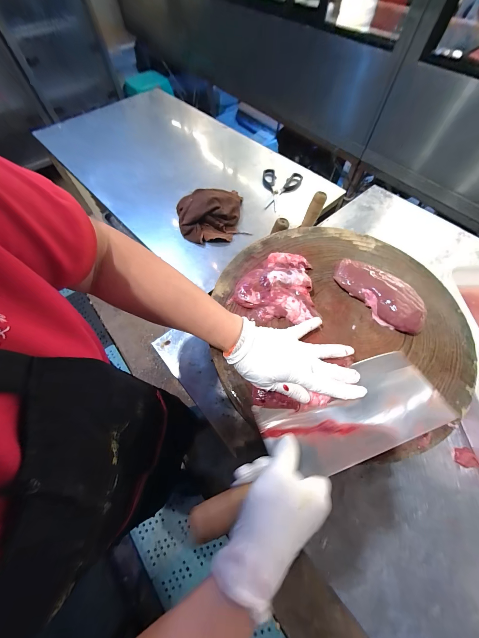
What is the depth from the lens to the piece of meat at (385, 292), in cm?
37.9
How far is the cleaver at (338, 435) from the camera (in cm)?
28.5
